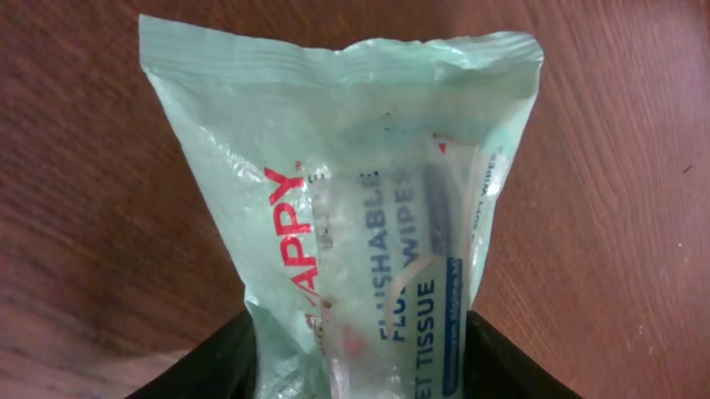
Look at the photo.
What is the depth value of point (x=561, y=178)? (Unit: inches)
5.7 in.

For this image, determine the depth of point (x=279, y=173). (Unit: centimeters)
7.4 cm.

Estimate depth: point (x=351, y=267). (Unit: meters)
0.072 m.

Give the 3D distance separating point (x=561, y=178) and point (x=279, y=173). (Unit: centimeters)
12.3 cm.

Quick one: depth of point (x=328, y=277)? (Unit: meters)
0.072 m.

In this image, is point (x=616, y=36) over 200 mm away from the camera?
No.

